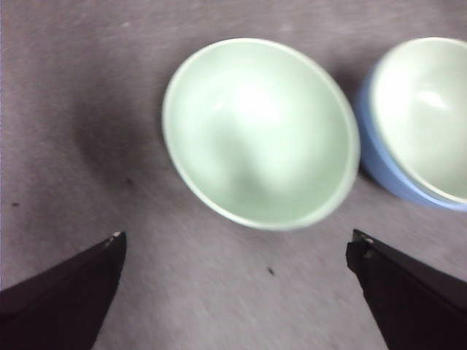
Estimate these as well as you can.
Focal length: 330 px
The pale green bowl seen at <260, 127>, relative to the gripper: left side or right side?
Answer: Right
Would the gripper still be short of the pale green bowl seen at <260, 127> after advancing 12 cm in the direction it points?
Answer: Yes
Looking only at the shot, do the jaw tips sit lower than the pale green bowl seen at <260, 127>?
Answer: Yes
